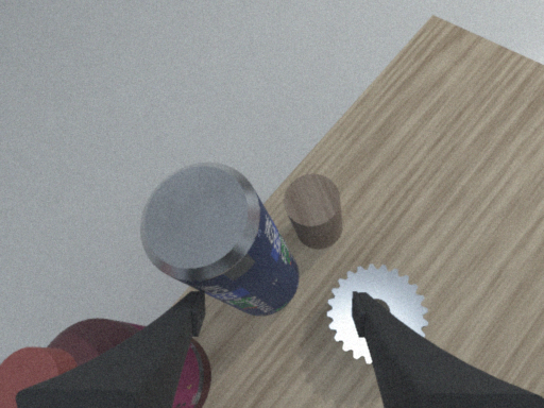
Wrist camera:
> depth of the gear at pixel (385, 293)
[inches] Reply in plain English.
The camera sees the gear at pixel (385, 293) at a depth of 9.9 inches.
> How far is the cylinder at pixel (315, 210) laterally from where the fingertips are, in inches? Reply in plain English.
The side-to-side move that centers the gripper on the cylinder at pixel (315, 210) is 0.9 inches right.
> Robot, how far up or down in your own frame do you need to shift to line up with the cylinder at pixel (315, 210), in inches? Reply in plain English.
The vertical component of the cylinder at pixel (315, 210)'s offset from the gripper axis, in the wrist image, is 0.9 inches up.
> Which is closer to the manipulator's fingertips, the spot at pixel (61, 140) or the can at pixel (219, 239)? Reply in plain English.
Checking the spot at pixel (61, 140) against the can at pixel (219, 239), the one nearer my gripper is the can at pixel (219, 239).
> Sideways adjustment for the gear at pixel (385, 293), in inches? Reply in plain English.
The side-to-side move that centers the gripper on the gear at pixel (385, 293) is 2.6 inches right.
